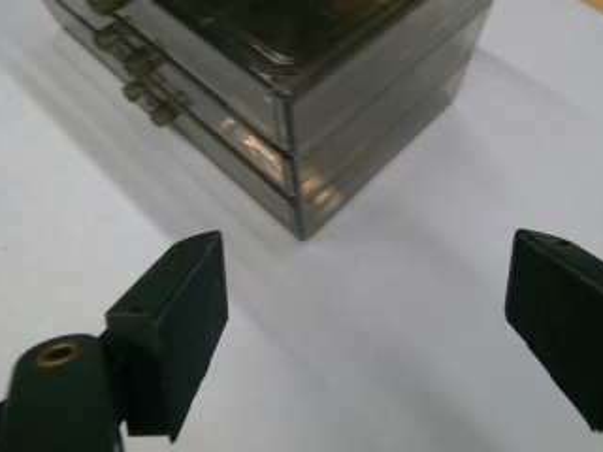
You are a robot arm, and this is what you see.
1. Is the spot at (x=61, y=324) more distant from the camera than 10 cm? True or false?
true
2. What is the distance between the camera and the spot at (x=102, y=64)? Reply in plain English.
The z-distance from the camera to the spot at (x=102, y=64) is 27.6 cm.
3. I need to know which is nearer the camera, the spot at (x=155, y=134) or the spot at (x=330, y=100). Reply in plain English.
Of the two, the spot at (x=155, y=134) and the spot at (x=330, y=100), the one nearest the camera is the spot at (x=330, y=100).
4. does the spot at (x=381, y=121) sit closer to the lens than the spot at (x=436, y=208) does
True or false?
true
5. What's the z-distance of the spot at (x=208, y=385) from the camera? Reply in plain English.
In this image, the depth of the spot at (x=208, y=385) is roughly 18.6 cm.
